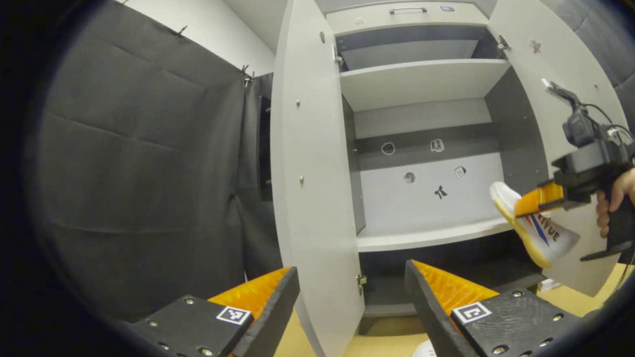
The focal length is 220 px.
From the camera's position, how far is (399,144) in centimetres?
62.3

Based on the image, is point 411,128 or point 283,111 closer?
point 283,111

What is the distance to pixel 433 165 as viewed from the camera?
58.3cm

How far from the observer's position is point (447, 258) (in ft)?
1.79

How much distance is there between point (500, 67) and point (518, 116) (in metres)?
0.17

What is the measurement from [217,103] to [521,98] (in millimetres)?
1293

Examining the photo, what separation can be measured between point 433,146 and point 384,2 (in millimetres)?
631

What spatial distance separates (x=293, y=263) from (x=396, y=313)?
13.19 inches

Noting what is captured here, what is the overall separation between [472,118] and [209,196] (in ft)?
3.41

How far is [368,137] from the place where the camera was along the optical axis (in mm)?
665

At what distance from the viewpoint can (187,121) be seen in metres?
0.86

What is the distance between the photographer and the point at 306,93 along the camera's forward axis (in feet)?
0.89

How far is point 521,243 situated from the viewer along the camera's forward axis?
37.0 cm

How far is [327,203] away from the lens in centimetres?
30.0

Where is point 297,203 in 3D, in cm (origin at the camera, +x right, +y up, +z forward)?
(-2.1, -2.9, 22.0)

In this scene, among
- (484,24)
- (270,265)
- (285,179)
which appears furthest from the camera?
(270,265)

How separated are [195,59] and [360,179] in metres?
1.25

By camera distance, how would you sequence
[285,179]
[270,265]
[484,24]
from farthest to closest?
[270,265], [484,24], [285,179]

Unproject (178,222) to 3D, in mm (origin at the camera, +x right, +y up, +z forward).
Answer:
(-605, -226, 757)

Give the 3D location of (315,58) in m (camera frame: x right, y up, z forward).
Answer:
(-0.012, 0.235, 0.315)

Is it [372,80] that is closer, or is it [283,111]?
[283,111]

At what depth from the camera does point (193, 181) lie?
807 millimetres

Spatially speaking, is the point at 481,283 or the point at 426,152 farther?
the point at 426,152
